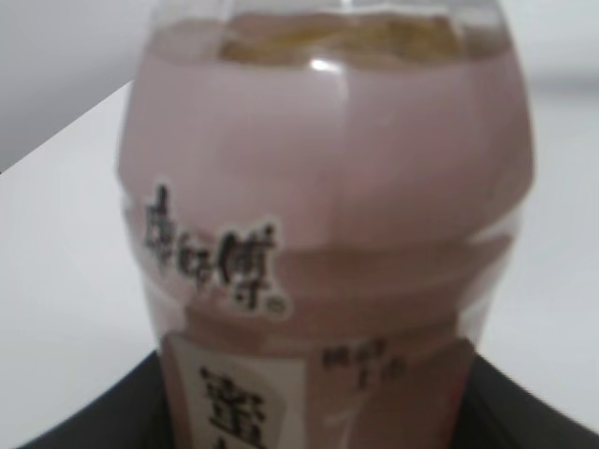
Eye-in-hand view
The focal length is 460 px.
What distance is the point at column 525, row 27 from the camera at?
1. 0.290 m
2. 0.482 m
2. 0.482 m
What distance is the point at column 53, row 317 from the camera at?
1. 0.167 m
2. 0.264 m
2. 0.264 m
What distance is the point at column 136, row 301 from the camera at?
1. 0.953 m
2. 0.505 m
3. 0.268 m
3. 0.268 m
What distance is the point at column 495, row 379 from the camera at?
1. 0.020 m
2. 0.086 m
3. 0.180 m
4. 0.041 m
2. 0.086 m
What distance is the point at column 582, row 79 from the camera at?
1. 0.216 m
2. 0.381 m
2. 0.381 m
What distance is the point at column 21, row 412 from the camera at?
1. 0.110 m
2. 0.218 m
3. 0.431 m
2. 0.218 m
